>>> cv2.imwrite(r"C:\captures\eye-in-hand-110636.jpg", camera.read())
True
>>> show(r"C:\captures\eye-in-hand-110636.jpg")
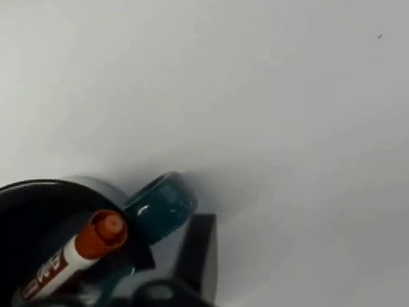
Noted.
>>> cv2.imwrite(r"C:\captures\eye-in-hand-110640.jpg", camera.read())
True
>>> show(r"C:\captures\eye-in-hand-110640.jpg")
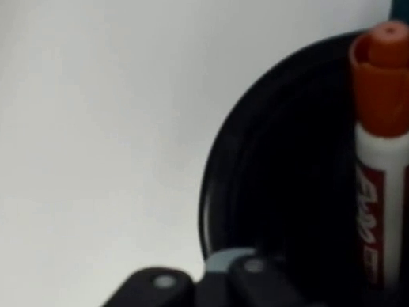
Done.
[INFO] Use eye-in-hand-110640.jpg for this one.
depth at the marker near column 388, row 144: 14.8 cm
